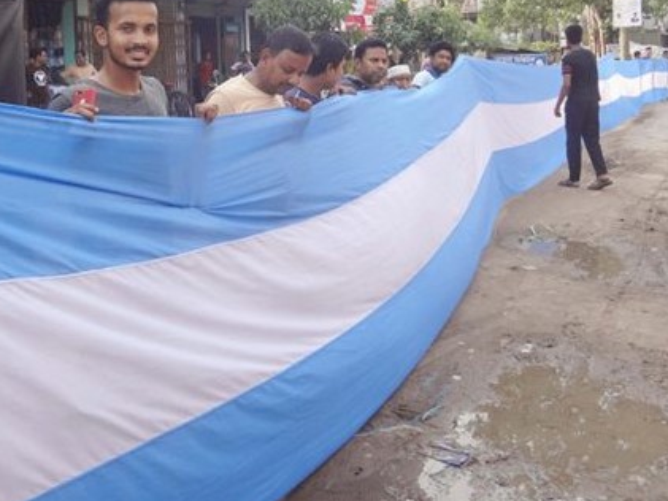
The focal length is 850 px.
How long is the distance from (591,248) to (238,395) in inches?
194

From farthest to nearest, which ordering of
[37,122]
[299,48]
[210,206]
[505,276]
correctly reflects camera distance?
[505,276] > [299,48] > [210,206] > [37,122]

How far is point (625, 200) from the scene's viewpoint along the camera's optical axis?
29.6 feet

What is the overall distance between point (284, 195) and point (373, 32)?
18.2 m

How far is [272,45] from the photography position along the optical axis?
3.94 meters

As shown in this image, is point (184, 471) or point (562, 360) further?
point (562, 360)

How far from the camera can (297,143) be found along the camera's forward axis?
11.3 feet

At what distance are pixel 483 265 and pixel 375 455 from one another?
3.10 m

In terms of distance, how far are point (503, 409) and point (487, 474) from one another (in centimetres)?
65

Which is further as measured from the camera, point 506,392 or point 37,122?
point 506,392

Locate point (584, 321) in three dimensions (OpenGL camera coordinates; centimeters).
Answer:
(145, -41, -512)

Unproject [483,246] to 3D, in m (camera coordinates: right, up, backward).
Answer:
(1.11, 0.03, -6.51)

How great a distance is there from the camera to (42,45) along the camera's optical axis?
13.7 m

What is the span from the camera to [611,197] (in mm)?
9174

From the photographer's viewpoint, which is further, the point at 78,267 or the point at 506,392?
the point at 506,392

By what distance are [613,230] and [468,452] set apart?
462 cm

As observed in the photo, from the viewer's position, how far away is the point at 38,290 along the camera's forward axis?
6.96ft

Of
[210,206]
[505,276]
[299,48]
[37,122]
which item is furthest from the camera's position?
[505,276]

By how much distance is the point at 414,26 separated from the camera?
19.2 metres

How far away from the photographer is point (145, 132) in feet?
8.45

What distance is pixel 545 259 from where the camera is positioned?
6644 millimetres

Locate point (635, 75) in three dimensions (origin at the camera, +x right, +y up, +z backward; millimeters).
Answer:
(7014, 4109, -20533)

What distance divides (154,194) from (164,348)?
0.49 metres
